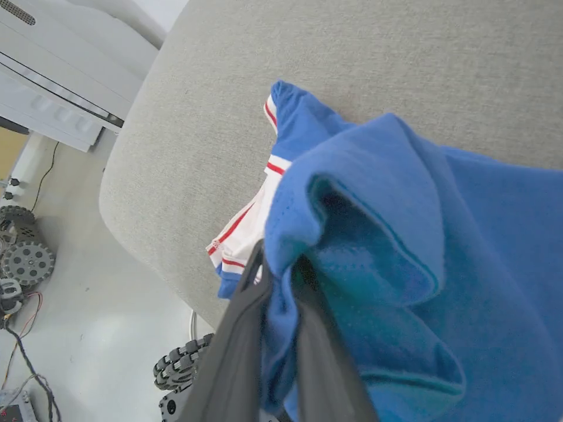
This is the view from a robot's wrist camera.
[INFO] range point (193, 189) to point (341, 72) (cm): 20
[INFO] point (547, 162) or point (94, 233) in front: point (547, 162)
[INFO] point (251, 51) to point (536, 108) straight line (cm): 29
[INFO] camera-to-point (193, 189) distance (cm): 33
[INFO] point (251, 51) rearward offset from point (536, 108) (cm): 17
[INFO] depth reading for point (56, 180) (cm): 177
